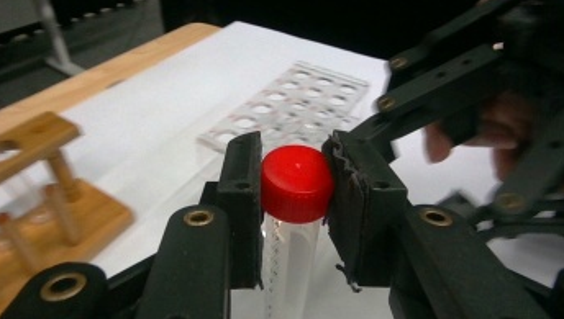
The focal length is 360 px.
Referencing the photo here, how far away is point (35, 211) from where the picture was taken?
260 millimetres

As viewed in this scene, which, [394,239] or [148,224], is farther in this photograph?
[148,224]

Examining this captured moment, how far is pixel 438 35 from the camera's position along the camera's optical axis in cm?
15.8

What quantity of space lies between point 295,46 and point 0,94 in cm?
154.2

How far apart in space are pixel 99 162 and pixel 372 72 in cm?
37.2

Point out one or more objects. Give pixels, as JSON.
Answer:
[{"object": "clear tube", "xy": [287, 275]}]

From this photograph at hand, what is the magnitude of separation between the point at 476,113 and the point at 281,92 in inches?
7.10

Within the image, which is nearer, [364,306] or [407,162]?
[364,306]

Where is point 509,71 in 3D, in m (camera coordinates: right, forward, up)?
(0.089, 0.143, 0.035)

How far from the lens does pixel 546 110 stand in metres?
0.143

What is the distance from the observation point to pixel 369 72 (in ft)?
1.663

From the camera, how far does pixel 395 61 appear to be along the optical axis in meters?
0.164

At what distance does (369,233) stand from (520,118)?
133mm

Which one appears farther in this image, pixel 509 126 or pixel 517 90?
pixel 509 126

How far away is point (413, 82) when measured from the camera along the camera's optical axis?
15.2 cm

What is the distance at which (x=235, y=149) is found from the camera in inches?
3.55

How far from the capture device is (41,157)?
22.6 centimetres

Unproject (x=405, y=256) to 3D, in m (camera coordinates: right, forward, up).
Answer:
(0.023, 0.069, -0.018)
